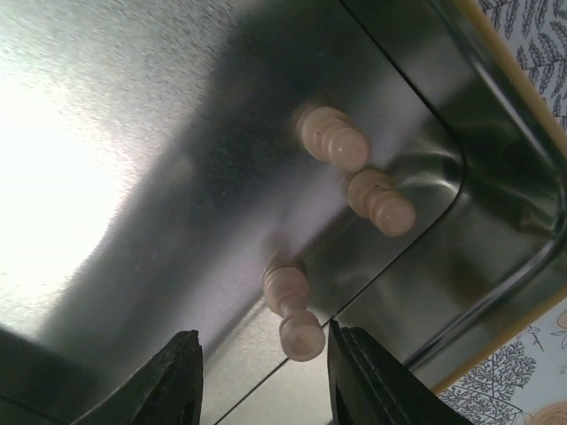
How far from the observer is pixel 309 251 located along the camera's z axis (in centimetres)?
13.6

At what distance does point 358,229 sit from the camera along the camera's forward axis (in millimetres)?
137

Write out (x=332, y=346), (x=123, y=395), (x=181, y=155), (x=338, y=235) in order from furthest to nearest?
(x=338, y=235), (x=181, y=155), (x=332, y=346), (x=123, y=395)

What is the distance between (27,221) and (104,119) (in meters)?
0.042

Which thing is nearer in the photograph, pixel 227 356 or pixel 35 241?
pixel 35 241

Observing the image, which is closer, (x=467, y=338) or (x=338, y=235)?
(x=467, y=338)

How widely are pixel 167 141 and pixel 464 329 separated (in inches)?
3.95

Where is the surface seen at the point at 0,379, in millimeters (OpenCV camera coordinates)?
(-106, 63, 135)

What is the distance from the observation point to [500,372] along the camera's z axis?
188mm

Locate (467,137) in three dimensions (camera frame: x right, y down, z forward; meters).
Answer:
(0.059, -0.024, 0.125)

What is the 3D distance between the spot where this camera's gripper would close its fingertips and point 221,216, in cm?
4.9

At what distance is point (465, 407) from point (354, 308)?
0.102m

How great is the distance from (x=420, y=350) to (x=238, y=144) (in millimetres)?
81

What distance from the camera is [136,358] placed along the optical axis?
5.60 inches

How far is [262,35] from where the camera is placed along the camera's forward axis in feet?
0.351

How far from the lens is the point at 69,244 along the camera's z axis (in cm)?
12.1

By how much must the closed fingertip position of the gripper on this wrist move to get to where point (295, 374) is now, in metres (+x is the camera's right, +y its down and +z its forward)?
(0.007, 0.033, 0.063)

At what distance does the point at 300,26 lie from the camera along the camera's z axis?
10.8 centimetres

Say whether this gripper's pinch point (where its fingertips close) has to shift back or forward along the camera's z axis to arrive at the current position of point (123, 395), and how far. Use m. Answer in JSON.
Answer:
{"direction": "back", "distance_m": 0.034}

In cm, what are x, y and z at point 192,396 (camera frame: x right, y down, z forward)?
(-2.0, 4.1, 8.3)

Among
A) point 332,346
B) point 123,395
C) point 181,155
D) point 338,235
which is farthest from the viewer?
point 338,235

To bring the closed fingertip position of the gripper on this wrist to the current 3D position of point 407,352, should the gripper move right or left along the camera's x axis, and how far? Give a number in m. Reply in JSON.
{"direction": "right", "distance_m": 0.039}

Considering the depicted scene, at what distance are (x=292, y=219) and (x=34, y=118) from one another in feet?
0.275

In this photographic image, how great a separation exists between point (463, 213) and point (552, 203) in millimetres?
34

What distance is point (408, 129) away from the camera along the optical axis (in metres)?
0.125

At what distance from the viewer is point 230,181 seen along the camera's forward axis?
0.122 metres

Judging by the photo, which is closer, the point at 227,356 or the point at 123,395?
the point at 123,395
